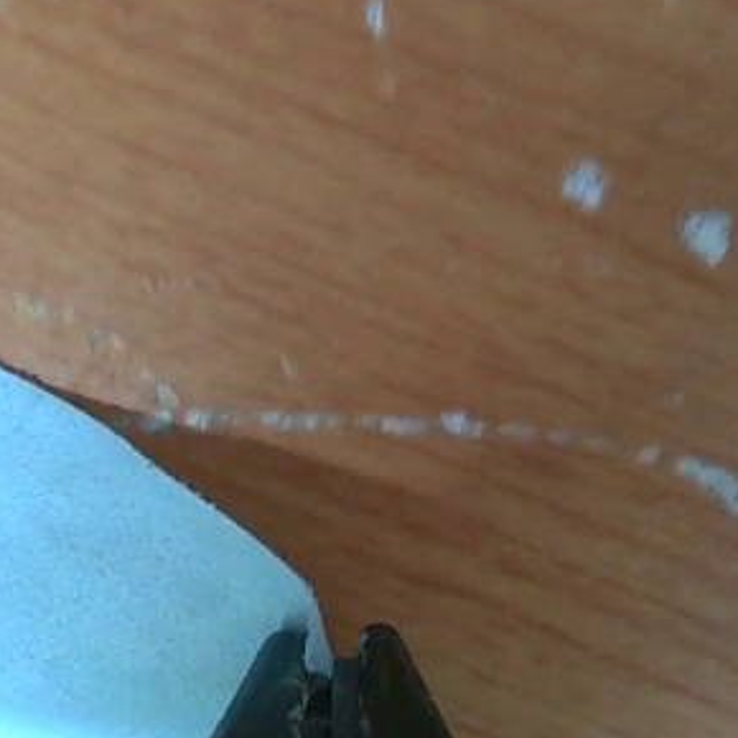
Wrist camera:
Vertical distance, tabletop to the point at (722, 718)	0.0 centimetres
